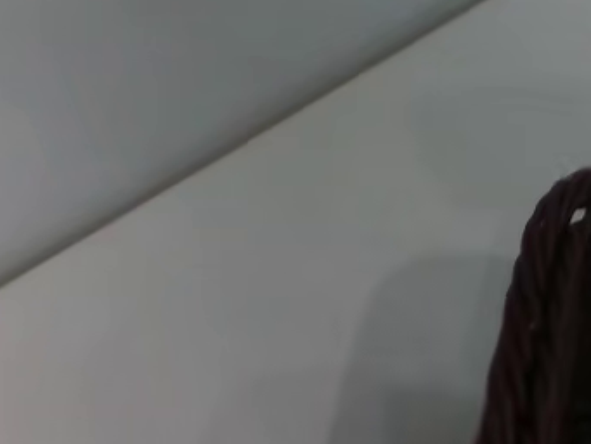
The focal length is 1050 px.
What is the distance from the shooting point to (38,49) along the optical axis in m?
0.323

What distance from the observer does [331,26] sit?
41.9 cm

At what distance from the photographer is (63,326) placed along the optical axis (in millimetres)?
374

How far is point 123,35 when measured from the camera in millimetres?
343

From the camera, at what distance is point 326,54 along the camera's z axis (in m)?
0.430

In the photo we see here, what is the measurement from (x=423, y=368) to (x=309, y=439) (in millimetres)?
48

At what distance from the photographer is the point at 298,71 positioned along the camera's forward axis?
426 millimetres

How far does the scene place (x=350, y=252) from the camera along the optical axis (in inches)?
15.62

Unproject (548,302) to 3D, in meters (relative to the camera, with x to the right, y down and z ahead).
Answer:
(0.066, 0.021, 0.276)

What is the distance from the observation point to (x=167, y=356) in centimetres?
37.0

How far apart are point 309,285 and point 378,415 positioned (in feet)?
0.179

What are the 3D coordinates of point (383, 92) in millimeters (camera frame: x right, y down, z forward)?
(37, -54, 439)

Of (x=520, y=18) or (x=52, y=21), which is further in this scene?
(x=520, y=18)

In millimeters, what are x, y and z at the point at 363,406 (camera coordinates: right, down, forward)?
(23, 63, 365)

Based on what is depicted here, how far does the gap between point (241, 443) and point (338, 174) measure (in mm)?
115

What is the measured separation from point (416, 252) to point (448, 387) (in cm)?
5.5

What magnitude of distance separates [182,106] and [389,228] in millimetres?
91

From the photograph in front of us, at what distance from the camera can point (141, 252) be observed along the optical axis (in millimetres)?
391

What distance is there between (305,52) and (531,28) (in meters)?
0.113
